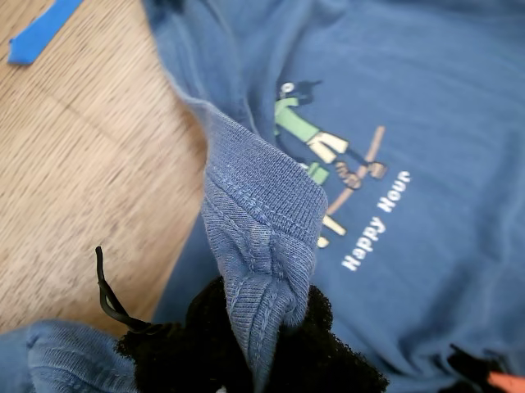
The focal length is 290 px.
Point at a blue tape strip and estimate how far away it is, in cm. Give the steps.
Location: (29, 42)
Edges: (33, 21), (52, 37)
Span in pixels = √((52 - 33)² + (37 - 21)²) = 25 px
True span ≈ 1.6 cm
Depth = focal length · true span / span in pixels = 290 · 1.6 / 25 = 18.6 cm
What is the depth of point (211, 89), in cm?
18.3
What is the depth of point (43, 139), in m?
0.17
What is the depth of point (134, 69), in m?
0.18
